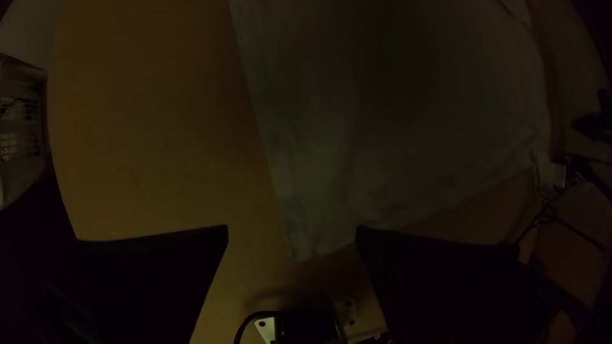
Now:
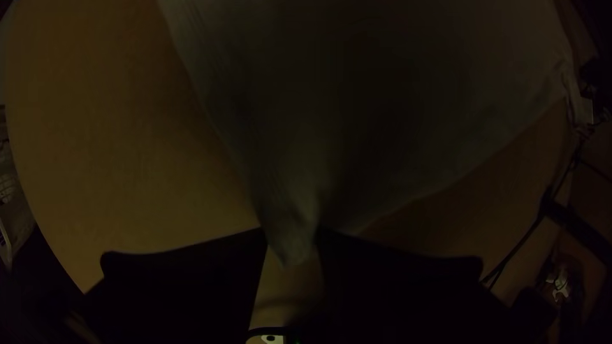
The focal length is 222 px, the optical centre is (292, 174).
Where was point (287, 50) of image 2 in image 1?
[322, 128]
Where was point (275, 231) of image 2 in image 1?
[291, 236]
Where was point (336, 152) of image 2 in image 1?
[337, 194]
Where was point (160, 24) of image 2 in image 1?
[242, 82]
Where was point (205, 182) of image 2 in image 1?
[253, 198]
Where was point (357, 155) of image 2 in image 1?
[349, 197]
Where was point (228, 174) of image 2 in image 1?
[270, 196]
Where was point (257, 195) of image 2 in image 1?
[286, 211]
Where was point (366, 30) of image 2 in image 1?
[370, 122]
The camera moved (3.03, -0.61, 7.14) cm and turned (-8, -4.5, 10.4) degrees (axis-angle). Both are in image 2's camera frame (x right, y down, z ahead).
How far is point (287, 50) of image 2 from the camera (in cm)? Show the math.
Same point in image 1: (322, 128)
Lens distortion: too large to triangulate
Estimated depth ≈ 9.3 cm
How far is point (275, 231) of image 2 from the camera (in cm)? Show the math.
Same point in image 1: (291, 236)
Lens distortion: small
Corrected for the turn = (291, 236) rotated by (8, 4.5, -10.4) degrees = (316, 202)
Shift in x = 316 − 275 = 41 px
Pixels from centre = 316 − 292 = 24 px
Depth = (focal length × move right − pixels from centre × move ahead) / shift = (222 × 3.03 − 24 × 7.14) / 41 = (672.66 − 171.36) / 41 = 501.3 / 41 = 12.2 cm
